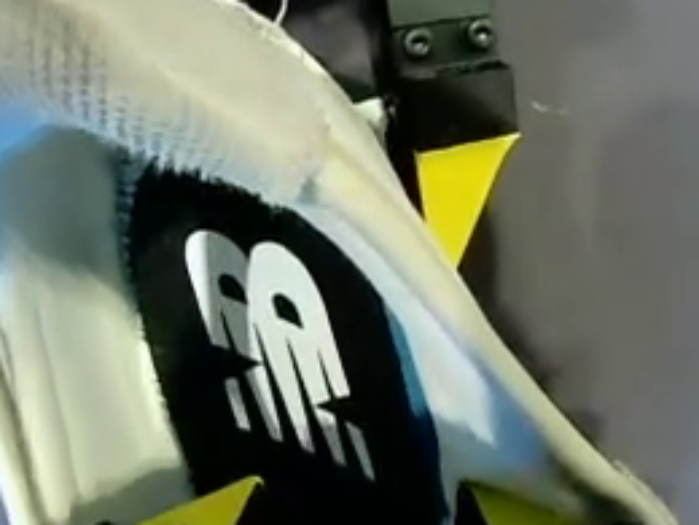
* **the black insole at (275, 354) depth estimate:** 10.8 centimetres
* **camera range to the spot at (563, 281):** 15.1 centimetres
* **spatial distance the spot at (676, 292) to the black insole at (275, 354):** 12.1 centimetres
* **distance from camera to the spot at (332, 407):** 10.6 centimetres
